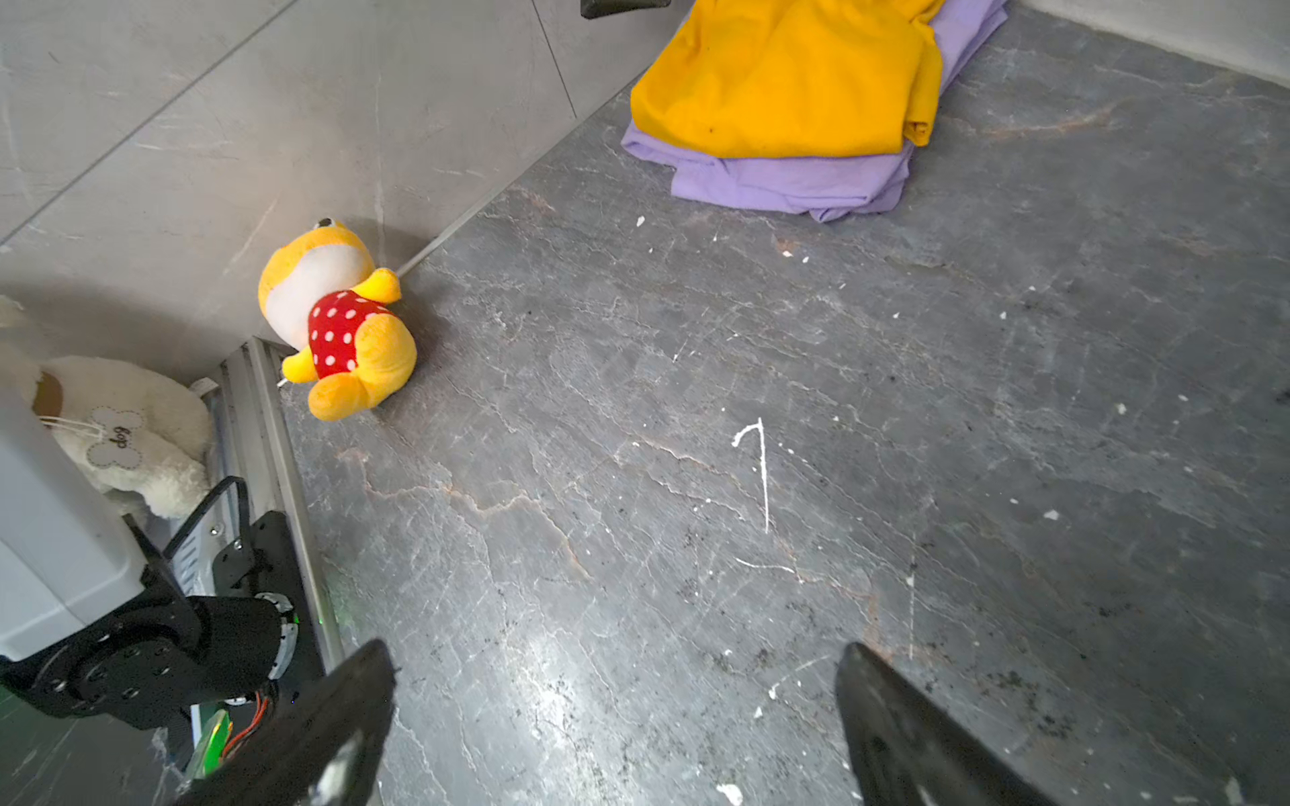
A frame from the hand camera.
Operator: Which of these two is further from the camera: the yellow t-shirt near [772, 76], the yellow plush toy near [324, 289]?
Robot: the yellow plush toy
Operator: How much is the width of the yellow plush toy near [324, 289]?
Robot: 117mm
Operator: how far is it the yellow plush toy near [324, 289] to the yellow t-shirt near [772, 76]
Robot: 391mm
